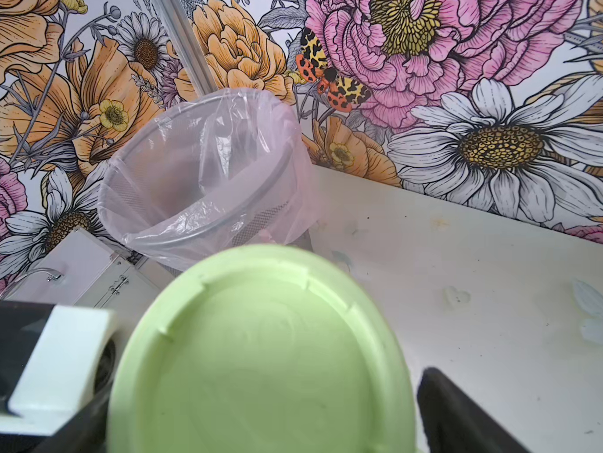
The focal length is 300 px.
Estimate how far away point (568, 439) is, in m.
0.335
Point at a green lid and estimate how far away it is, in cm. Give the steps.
Pixel: (261, 372)
Opposite edges: (123, 355), (401, 355)
Span in pixels = 401 - 123 = 278 px
Real span ≈ 7.6 cm
Distance from the camera = focal length * real span / span in pixels = 300 * 7.6 / 278 = 8.2 cm
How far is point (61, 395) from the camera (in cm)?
8.7
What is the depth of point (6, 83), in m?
0.470
